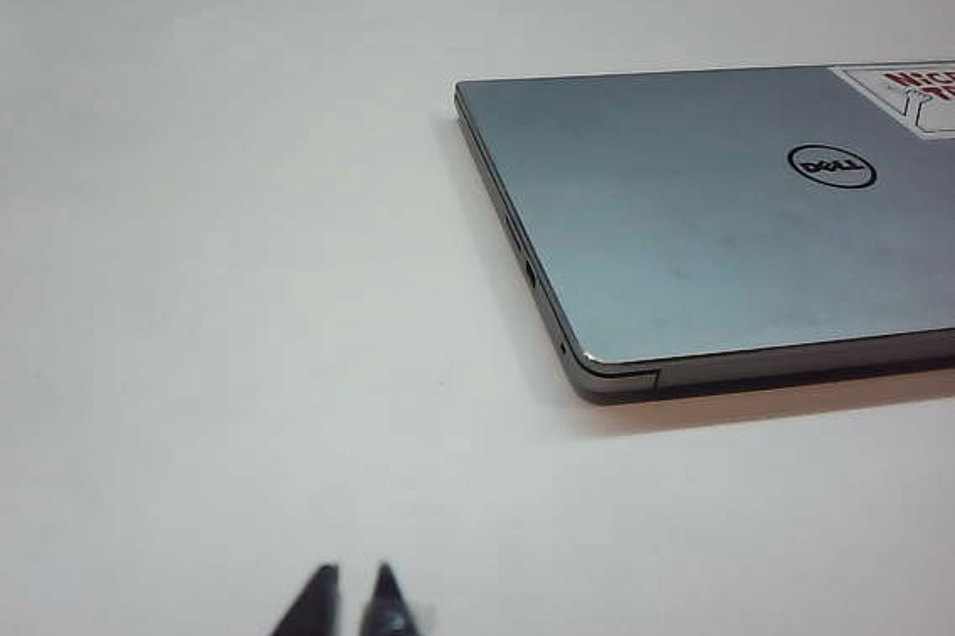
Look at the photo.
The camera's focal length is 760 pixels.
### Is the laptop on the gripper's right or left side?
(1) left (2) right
2

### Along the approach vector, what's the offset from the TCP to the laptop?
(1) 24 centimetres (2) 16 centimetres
1

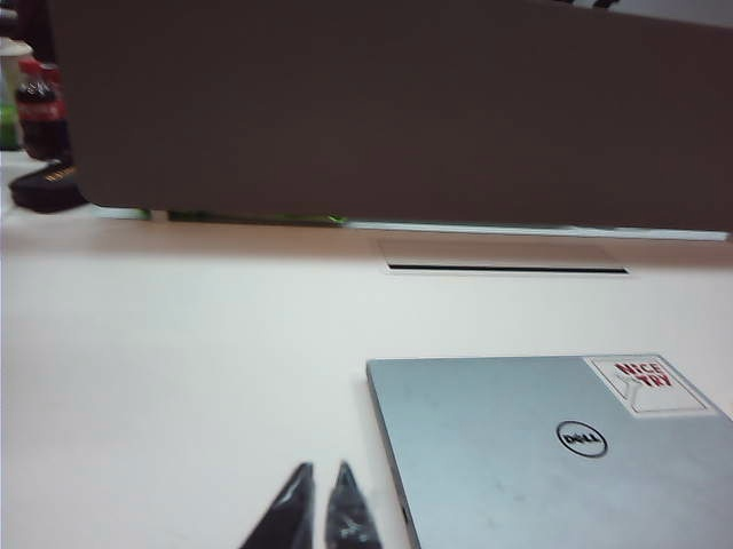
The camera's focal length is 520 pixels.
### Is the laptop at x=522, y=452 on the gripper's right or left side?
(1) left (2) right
2

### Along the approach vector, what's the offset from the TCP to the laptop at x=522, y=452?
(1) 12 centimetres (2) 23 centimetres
2

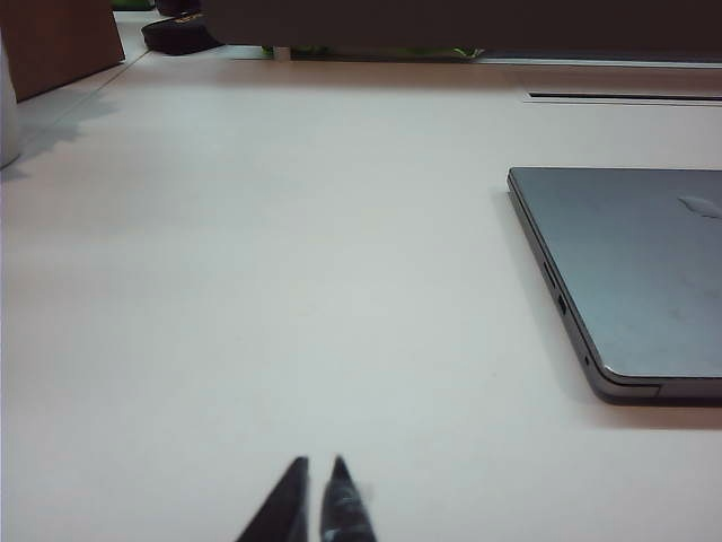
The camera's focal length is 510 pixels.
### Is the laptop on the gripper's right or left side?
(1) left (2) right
2

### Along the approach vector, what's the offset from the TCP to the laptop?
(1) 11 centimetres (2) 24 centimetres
2

